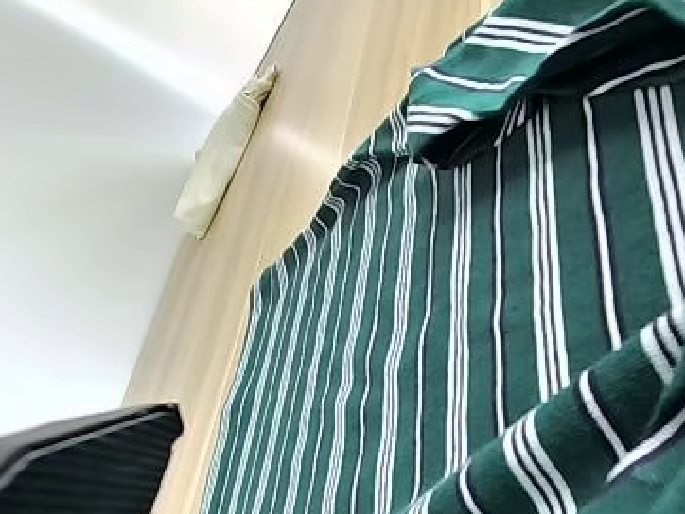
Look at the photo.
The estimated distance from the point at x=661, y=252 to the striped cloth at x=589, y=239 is 0.025 m.
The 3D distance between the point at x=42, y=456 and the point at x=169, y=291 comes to 0.773 m.
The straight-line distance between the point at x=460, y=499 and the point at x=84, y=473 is 0.084 m.
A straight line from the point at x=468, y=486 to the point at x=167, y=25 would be 0.924 m long.
